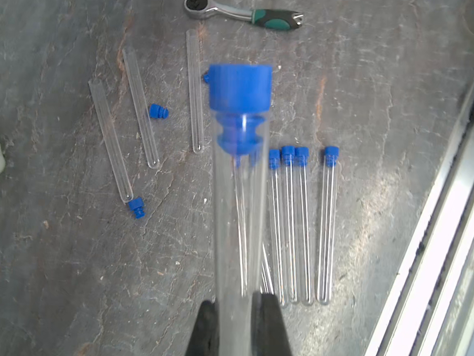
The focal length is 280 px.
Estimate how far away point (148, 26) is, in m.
0.369
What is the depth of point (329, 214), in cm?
31.4
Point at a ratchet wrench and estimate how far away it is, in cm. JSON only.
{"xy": [201, 6], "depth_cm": 35.7}
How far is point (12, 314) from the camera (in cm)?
30.6
